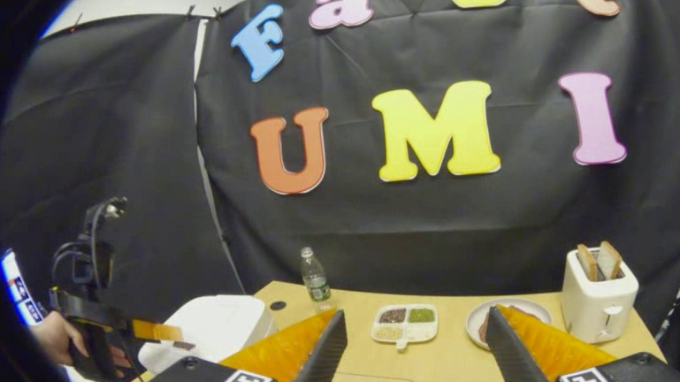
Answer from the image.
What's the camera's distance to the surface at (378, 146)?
about 87.1 centimetres
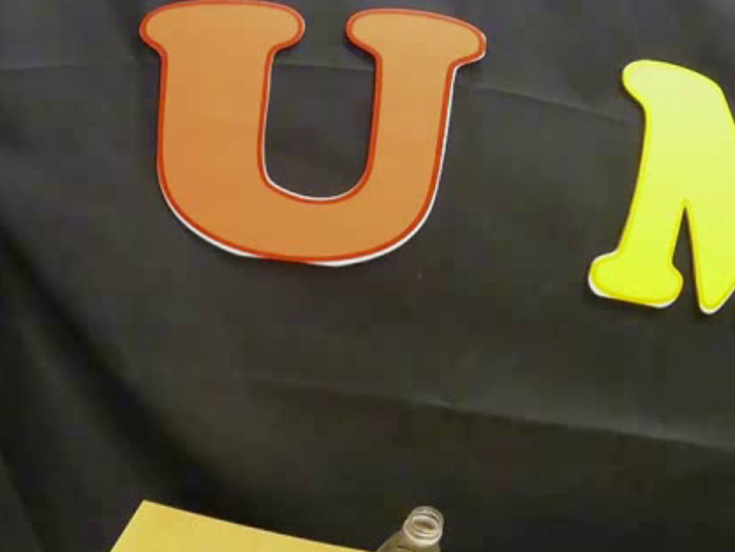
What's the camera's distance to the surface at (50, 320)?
about 58.3 centimetres
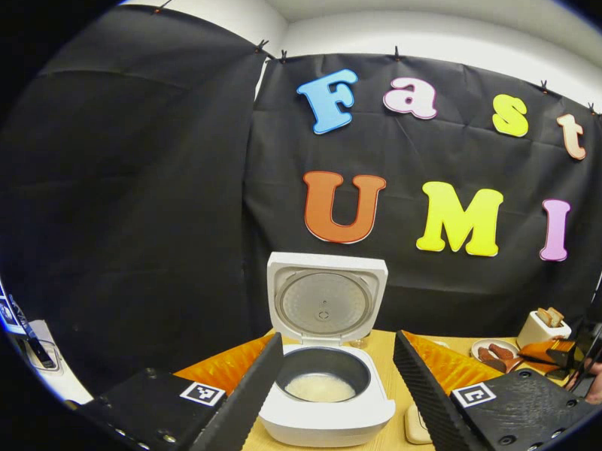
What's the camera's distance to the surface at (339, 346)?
about 49.5 centimetres
